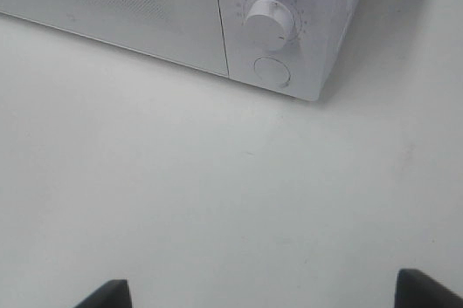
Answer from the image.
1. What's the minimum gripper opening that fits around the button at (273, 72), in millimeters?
35 mm
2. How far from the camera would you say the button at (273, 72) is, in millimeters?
395 mm
